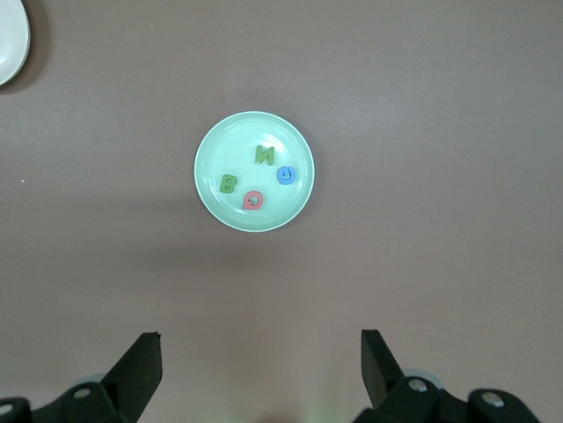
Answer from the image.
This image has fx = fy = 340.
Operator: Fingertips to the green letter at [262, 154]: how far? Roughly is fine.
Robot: about 44cm
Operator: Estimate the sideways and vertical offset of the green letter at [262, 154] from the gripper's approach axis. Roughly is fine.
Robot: left 2cm / up 11cm
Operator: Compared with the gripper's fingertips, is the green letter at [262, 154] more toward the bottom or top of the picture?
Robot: top
